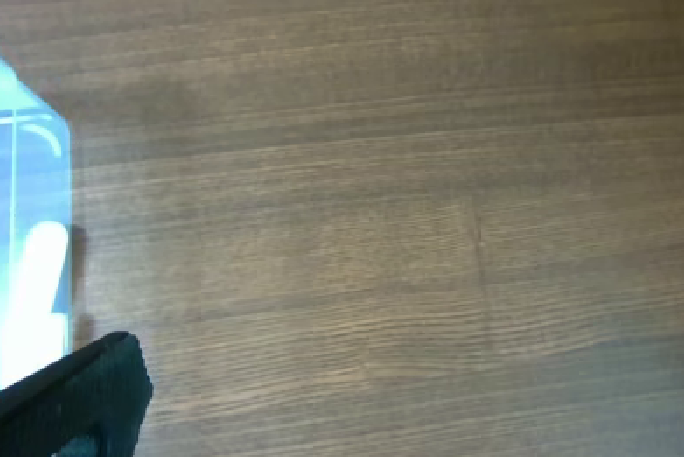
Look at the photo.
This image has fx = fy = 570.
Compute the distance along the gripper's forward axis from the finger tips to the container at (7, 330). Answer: 164 mm
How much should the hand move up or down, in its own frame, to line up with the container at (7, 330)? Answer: down 141 mm
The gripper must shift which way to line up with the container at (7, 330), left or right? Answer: left
